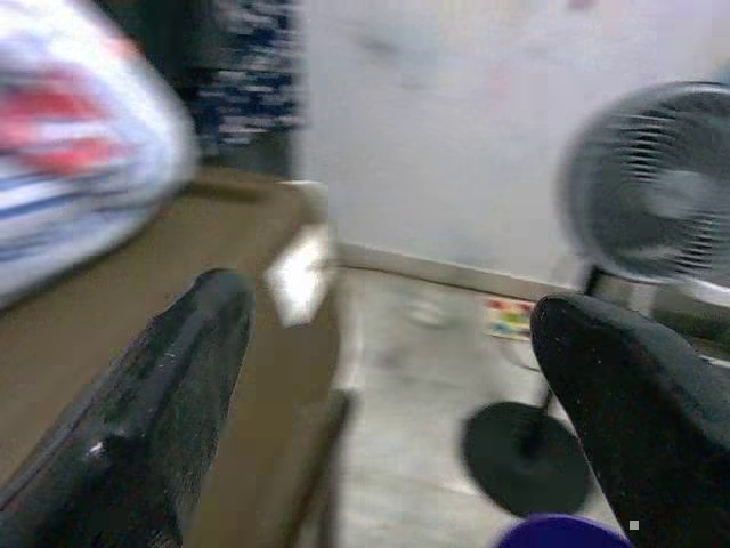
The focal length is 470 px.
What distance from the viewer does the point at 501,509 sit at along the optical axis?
90.0 centimetres

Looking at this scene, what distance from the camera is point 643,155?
575 mm

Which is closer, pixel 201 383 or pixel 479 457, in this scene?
pixel 201 383

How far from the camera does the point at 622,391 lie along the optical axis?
72 mm

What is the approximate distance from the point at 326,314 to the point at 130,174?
207 mm

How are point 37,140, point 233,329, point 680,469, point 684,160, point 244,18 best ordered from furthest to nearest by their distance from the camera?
point 244,18
point 684,160
point 37,140
point 233,329
point 680,469

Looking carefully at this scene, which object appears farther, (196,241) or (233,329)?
(196,241)

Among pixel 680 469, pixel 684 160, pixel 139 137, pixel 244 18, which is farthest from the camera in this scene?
pixel 244 18

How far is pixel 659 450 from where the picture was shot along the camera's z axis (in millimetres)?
64

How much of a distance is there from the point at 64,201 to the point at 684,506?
13.01 inches

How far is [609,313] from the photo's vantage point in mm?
80

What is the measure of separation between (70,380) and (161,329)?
0.209 metres

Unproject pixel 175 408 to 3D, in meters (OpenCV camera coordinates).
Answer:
(-0.026, 0.018, 0.064)

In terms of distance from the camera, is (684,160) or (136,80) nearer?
(136,80)

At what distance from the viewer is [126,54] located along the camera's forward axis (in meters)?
0.385

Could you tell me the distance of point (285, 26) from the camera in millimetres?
1064

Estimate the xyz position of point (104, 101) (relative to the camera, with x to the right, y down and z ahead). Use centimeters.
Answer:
(-18.6, -12.5, 32.9)

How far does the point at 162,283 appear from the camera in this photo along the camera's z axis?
1.041 ft

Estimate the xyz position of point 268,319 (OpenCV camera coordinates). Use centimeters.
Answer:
(-7.1, 3.2, 34.1)

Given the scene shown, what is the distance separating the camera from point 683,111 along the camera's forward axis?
549 mm

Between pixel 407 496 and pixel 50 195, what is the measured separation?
0.847 meters

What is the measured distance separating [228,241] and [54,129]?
5.14 inches
